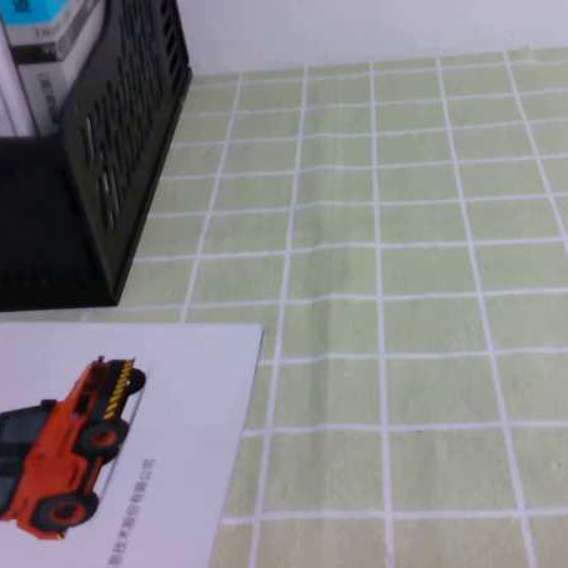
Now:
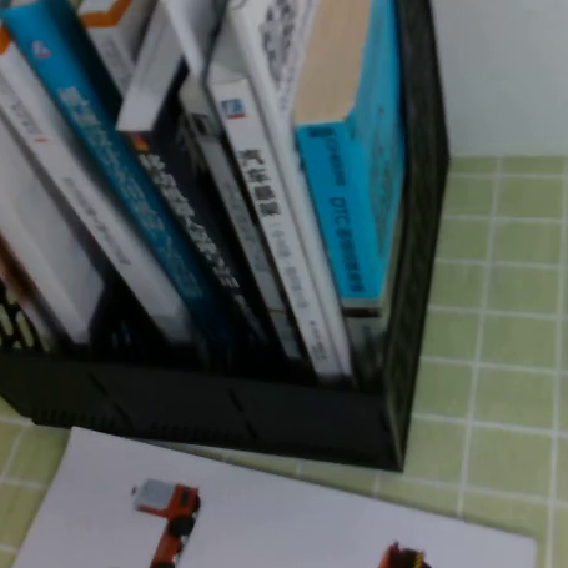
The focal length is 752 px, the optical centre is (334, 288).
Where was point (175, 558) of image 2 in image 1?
out of view
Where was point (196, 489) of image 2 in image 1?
out of view
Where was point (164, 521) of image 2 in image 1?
out of view
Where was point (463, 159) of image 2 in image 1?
[205, 76]
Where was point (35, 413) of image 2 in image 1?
out of view
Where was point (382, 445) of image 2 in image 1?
[80, 245]
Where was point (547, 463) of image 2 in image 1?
[279, 275]
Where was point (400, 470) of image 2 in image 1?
[113, 303]
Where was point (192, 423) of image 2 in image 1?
out of view
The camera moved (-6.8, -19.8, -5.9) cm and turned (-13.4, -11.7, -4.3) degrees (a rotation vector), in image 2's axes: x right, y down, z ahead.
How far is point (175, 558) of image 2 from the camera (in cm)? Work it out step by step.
Same point in image 1: out of view, so can't triangulate
Depth by eye ≈ 43.9 cm
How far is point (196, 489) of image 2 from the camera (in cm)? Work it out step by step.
Same point in image 1: out of view, so can't triangulate
Depth by eye ≈ 46.1 cm
